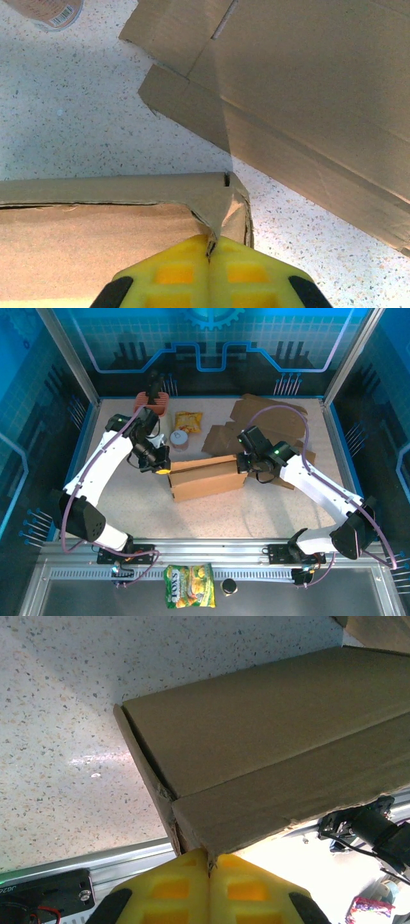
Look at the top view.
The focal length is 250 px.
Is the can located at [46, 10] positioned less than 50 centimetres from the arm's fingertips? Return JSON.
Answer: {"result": true}
